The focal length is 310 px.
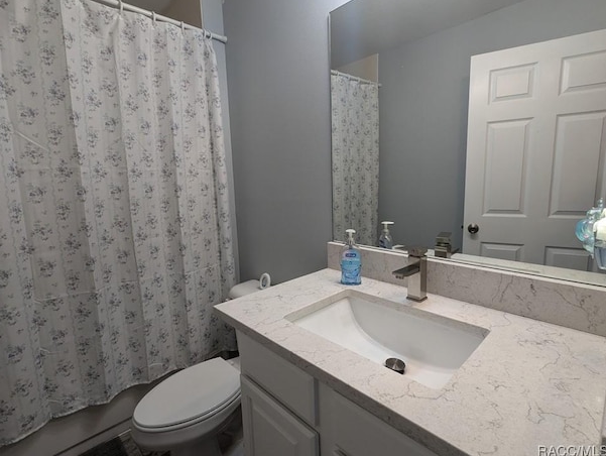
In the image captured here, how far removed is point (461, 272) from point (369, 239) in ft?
1.19

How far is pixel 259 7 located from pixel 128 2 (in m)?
1.05

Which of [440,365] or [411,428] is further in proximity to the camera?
[440,365]

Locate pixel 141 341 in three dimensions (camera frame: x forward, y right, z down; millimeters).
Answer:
(1510, -797, 558)

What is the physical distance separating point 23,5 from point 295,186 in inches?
49.2

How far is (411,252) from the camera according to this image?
3.31ft

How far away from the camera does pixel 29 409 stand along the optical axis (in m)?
1.25

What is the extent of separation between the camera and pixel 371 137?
46.8 inches

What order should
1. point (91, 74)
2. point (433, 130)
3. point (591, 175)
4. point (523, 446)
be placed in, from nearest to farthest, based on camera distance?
point (523, 446)
point (591, 175)
point (433, 130)
point (91, 74)

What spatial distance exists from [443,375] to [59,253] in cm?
149

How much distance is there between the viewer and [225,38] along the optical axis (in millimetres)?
1699

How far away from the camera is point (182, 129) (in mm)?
1529

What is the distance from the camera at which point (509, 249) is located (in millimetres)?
906

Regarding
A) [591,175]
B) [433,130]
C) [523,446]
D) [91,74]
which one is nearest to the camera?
[523,446]

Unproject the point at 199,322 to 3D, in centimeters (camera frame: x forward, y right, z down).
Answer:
(169, -57, 52)

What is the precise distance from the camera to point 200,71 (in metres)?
1.56

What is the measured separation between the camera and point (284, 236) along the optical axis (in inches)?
62.0

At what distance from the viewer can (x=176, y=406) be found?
3.91ft

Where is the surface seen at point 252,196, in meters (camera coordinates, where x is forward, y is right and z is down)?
(1.73, -0.29, -0.18)

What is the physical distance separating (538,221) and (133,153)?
156 centimetres

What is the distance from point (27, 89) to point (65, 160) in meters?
0.28

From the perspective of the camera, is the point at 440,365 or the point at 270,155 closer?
the point at 440,365

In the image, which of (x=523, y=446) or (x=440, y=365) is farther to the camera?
(x=440, y=365)
